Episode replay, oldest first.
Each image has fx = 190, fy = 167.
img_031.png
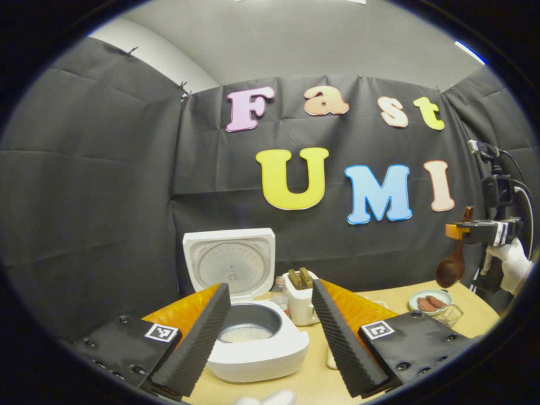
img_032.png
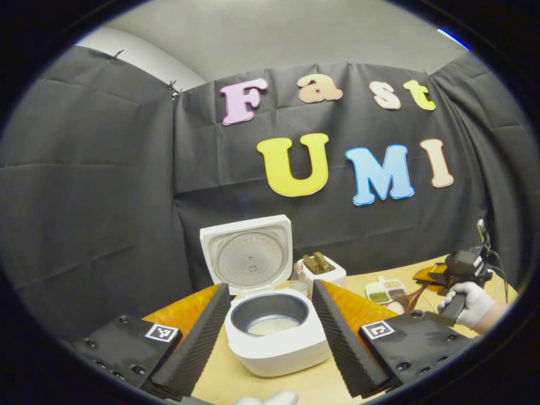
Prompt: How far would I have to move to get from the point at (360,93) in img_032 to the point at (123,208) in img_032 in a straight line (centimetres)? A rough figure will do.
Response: 140 centimeters or so.

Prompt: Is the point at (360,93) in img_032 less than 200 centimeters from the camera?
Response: Yes.

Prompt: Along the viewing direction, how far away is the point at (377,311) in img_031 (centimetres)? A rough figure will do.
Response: I'd say 8 centimeters.

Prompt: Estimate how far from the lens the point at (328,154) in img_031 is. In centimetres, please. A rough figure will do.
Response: Approximately 88 centimeters.

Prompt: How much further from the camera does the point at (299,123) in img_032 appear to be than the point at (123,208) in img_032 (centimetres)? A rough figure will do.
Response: Around 24 centimeters deeper.

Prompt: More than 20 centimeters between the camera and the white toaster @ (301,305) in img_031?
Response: Yes.

